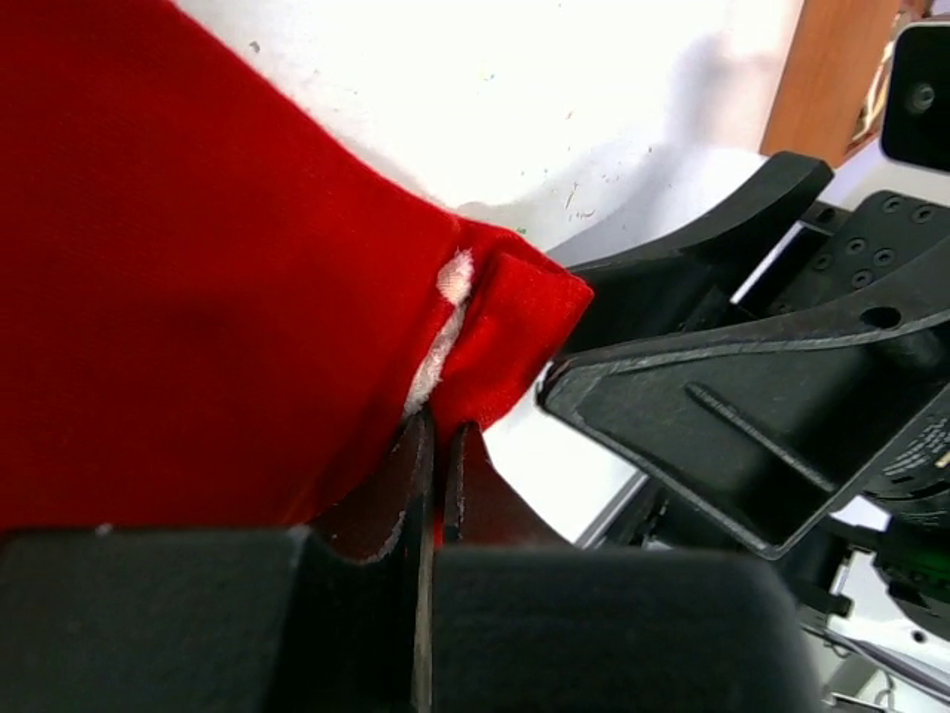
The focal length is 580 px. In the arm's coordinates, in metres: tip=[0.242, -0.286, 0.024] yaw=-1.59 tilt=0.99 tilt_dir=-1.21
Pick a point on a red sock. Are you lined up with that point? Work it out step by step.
Red sock: pixel (226, 311)
Spot straight below the gripper: (434, 422)
Error right in the image ≈ -0.046 m
Error up in the image ≈ 0.050 m
Image right, in the arm's axes = (cos(yaw), sin(yaw)) = (cos(-1.59), sin(-1.59)) = (-0.019, -1.000)
Image up, in the arm's axes = (-sin(yaw), cos(yaw)) = (1.000, -0.019)
Move = error right · image right + error up · image up = -0.046 · (-0.019, -1.000) + 0.050 · (1.000, -0.019) = (0.051, 0.045) m
Target = tip + move = (0.242, -0.286) + (0.051, 0.045) = (0.293, -0.241) m
Length of the move = √(0.051² + 0.045²) = 0.068 m
Lined up (within 0.02 m)? 0.068 ≥ 0.02, so no
